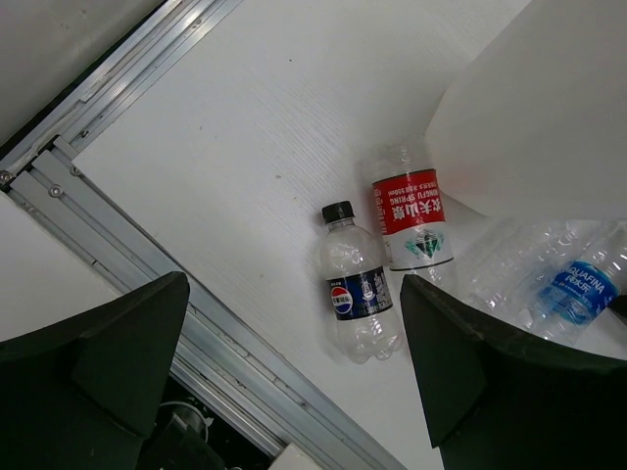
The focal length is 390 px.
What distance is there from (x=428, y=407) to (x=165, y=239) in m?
0.327

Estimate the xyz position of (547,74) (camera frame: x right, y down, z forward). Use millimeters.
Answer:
(141, -96, 222)

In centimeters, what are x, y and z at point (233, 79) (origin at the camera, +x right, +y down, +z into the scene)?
(-7.5, -16.5, 39.8)

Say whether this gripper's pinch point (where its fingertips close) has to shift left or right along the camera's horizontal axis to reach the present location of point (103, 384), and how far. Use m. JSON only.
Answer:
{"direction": "left", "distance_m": 0.043}

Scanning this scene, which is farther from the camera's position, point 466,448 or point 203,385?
point 203,385

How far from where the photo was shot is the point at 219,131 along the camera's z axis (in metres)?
0.396

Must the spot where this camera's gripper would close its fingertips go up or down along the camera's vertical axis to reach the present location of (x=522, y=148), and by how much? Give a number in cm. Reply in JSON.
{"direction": "up", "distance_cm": 8.0}

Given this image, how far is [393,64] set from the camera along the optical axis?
1.383 feet

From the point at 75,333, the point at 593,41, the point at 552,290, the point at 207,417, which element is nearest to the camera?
the point at 75,333

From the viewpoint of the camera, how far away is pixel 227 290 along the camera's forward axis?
0.395 m

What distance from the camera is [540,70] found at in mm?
228

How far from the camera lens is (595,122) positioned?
20.1 centimetres

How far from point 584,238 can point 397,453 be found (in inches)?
13.12

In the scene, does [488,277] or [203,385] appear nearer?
[203,385]

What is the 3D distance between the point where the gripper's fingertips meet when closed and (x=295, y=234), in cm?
25.7

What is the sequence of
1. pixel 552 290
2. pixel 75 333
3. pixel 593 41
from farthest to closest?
1. pixel 552 290
2. pixel 593 41
3. pixel 75 333

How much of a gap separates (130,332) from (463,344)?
0.085 meters

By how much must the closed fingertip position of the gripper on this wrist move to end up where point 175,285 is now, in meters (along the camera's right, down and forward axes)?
(-0.042, 0.000, -0.010)

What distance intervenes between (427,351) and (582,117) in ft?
0.575

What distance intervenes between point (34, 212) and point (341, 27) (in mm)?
372

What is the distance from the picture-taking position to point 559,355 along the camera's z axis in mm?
71

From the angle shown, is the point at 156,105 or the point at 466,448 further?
the point at 156,105

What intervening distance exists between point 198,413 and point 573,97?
38.7 cm

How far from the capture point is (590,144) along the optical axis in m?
0.212

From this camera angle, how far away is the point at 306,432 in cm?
41.3

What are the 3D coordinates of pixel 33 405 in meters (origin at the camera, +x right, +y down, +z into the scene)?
(-0.049, 0.030, 0.068)

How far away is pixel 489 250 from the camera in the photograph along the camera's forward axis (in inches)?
17.16
